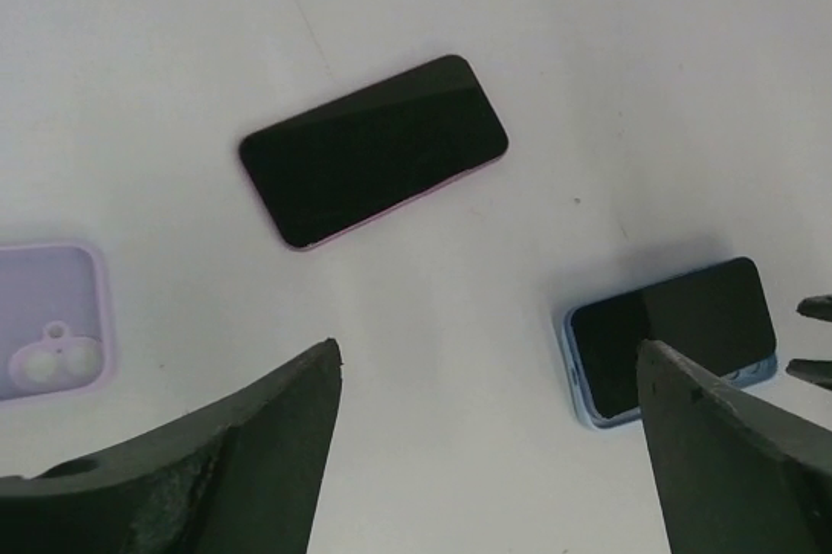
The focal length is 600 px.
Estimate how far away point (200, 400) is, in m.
0.307
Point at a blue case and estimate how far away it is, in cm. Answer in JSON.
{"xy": [574, 363], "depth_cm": 36.3}
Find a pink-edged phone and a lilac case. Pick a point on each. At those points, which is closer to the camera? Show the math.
Pink-edged phone: pixel (374, 150), depth ≈ 34.6 cm
Lilac case: pixel (46, 293), depth ≈ 29.0 cm
Depths: 29.0 < 34.6
Closer to the camera: lilac case
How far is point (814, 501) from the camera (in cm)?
6.7
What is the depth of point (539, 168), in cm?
38.0
